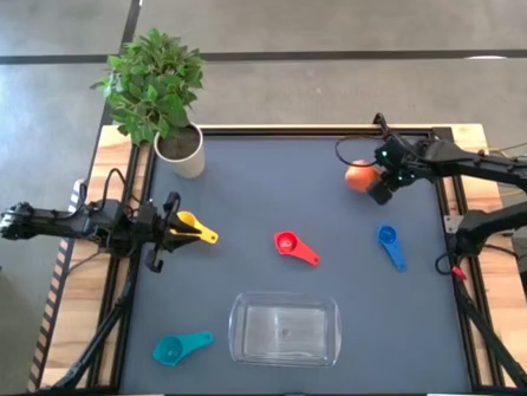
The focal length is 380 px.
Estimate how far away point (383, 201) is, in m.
0.939
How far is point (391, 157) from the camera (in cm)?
85.8
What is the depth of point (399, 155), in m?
0.844
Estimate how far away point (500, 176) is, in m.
0.713
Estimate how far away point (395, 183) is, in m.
0.963
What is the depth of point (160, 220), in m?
0.857
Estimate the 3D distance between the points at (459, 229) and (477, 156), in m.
0.238
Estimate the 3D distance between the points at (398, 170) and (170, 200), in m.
0.545
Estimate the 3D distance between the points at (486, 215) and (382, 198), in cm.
24.1
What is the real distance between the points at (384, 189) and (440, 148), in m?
0.191
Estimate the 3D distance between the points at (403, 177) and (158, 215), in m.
0.579
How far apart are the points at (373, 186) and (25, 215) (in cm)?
83.2
